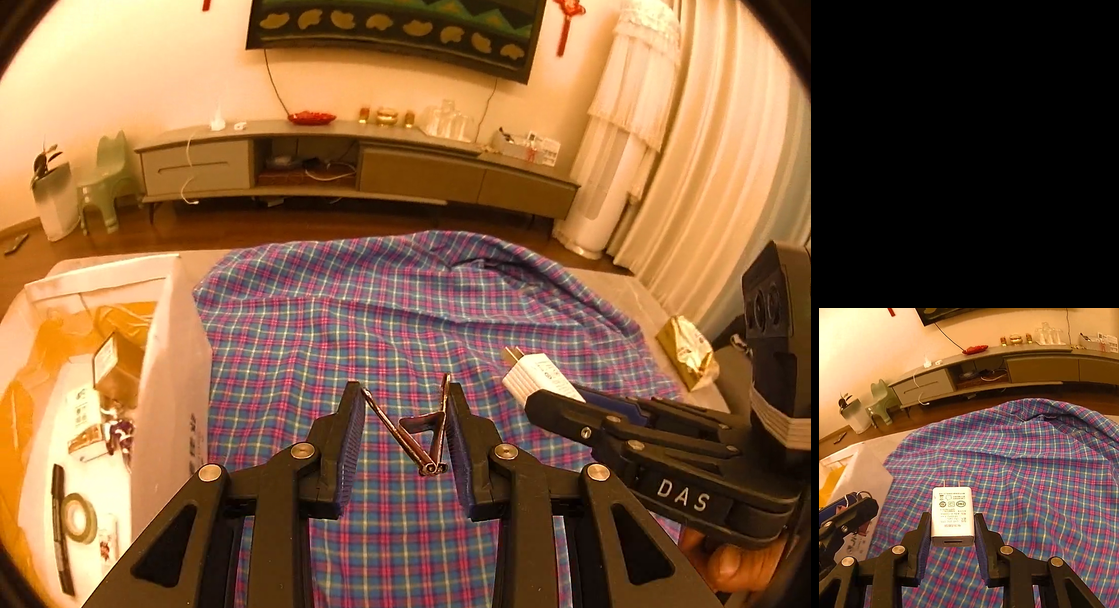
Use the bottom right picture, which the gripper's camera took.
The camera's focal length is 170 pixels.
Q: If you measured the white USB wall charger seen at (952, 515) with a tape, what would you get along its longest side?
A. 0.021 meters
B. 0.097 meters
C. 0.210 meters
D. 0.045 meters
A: D.
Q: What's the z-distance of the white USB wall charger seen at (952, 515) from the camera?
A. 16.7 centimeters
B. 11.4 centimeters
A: B.
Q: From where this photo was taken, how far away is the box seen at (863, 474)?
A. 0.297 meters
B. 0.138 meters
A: A.
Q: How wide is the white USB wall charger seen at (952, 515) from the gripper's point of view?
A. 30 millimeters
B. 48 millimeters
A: A.
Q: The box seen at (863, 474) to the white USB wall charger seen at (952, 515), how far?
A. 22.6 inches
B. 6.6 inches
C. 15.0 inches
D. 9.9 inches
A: D.
